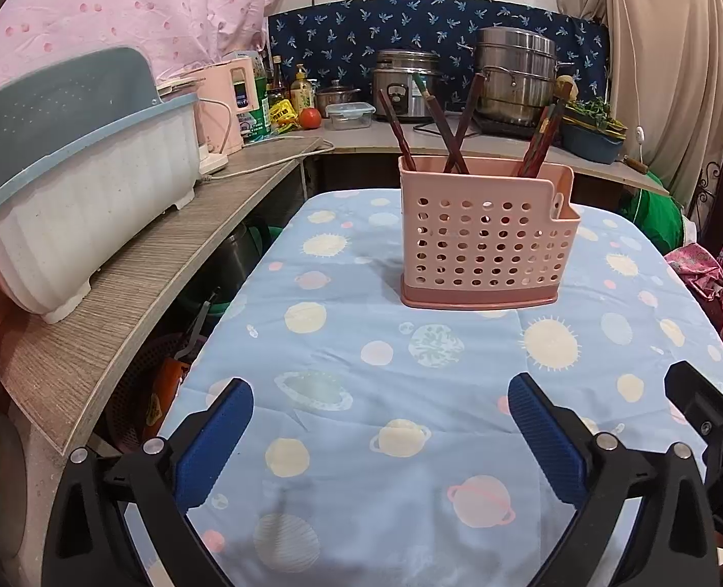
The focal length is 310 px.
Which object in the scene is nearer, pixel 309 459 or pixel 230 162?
pixel 309 459

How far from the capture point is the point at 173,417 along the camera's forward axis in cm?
23.9

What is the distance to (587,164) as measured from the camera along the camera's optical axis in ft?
2.194

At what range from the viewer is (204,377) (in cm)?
27.5

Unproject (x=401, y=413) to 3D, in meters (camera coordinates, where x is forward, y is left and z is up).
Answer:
(0.238, -0.031, -0.097)

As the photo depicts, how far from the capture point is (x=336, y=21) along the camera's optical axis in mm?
902

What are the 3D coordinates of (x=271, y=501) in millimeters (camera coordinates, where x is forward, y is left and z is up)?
(186, 67, -152)

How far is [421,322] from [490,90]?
0.854 m

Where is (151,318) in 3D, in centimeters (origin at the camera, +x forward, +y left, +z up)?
(25.6, 20.6, -2.6)

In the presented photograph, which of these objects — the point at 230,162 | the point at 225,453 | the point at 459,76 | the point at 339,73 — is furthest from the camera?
the point at 339,73

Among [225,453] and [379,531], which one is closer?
[225,453]

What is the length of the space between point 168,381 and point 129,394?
165mm

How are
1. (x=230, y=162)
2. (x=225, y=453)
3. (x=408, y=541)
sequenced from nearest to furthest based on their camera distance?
1. (x=225, y=453)
2. (x=408, y=541)
3. (x=230, y=162)

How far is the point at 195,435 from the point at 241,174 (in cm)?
55.6

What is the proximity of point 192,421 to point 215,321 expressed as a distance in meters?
0.576

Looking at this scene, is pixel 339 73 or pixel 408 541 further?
pixel 339 73

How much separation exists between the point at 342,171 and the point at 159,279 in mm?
694

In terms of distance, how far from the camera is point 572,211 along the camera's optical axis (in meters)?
0.266

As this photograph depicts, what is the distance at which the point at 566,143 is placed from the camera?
735 mm

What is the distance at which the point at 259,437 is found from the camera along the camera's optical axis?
22.8cm

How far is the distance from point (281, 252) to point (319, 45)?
1113 millimetres

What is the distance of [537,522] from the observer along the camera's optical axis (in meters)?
0.151

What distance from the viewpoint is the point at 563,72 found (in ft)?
2.685
